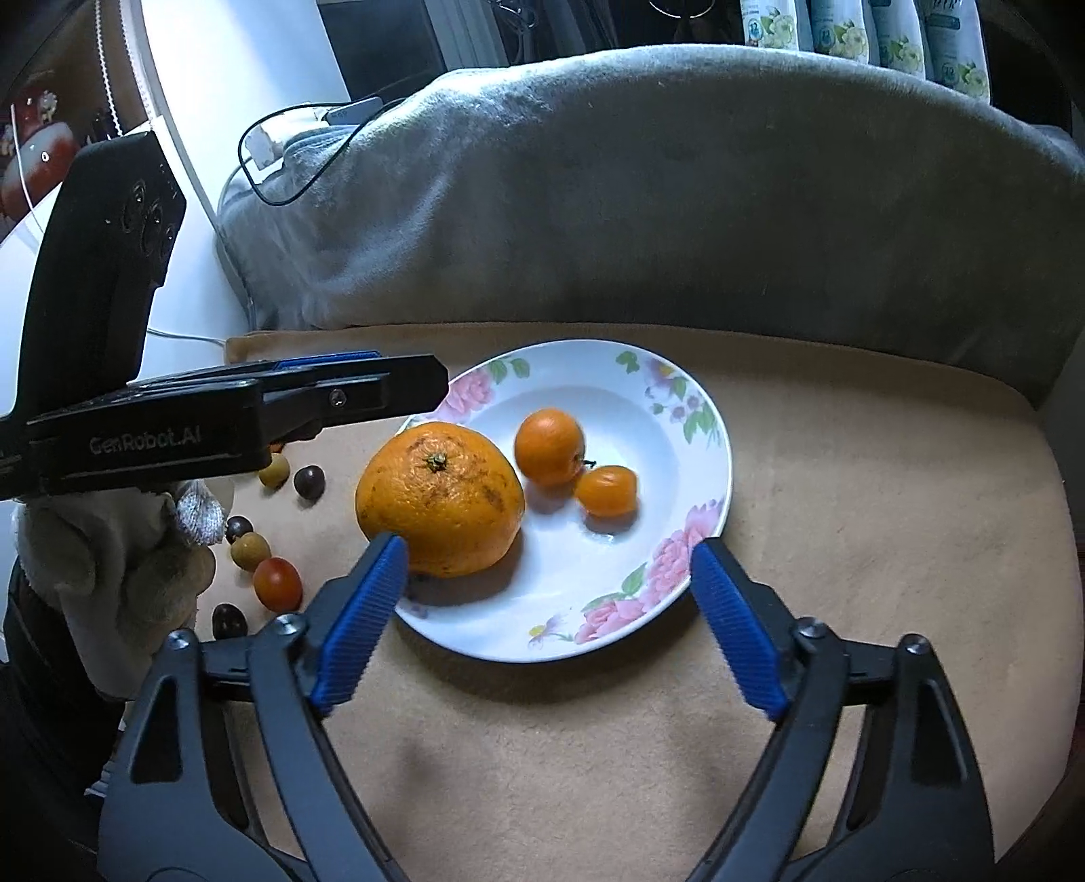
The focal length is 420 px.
Question: Quick one: is the small mandarin under 20 millimeters wide?
Answer: No

Question: Quick one: is the kumquat under 10 millimeters wide?
Answer: No

Question: What distance separates the small mandarin at (550, 446) from the cherry tomato at (277, 582)? Roughly is fine. Answer in a sentence.
Answer: The Euclidean distance from the small mandarin to the cherry tomato measures 171 millimeters.

Question: How far away from the viewer does the white floral plate sit? Roughly is fine. Answer in a sentence.
Answer: Relative to the camera, the white floral plate sits at a depth of 178 millimeters.

